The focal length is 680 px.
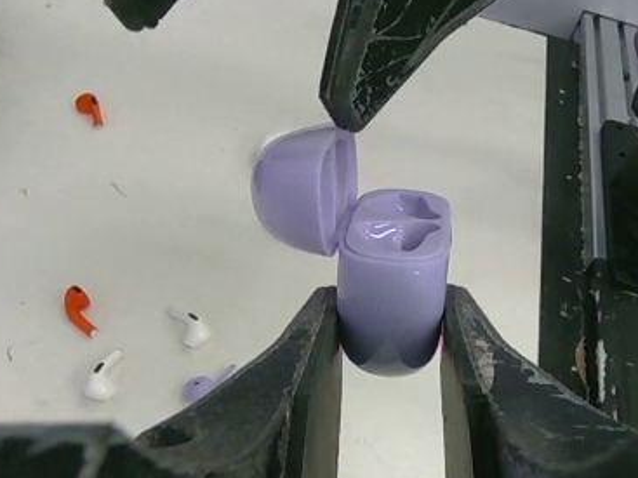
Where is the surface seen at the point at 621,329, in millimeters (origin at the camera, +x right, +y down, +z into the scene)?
(212, 64, 457)

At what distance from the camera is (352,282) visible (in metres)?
0.119

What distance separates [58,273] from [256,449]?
40.1 cm

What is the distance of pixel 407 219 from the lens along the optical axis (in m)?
0.124

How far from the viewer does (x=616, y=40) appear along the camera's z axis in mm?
718

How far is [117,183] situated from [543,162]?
344 millimetres

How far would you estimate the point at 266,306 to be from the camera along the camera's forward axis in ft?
1.445

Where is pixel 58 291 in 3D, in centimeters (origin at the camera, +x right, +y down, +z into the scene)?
(-15.6, 3.1, 43.2)

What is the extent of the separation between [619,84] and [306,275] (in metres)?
0.414

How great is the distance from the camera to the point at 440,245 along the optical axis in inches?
4.69

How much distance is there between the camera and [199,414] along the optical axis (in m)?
0.085

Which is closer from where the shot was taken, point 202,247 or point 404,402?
point 404,402

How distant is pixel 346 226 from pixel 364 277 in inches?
0.46

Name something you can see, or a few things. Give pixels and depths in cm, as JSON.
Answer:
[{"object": "earbuds", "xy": [192, 327], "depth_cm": 41.4}, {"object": "lavender charging case", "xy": [395, 268], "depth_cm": 11.5}]

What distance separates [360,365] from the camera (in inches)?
4.98

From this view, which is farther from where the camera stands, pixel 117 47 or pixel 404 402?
pixel 117 47

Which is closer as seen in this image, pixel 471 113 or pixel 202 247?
pixel 202 247

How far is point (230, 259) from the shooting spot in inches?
18.16
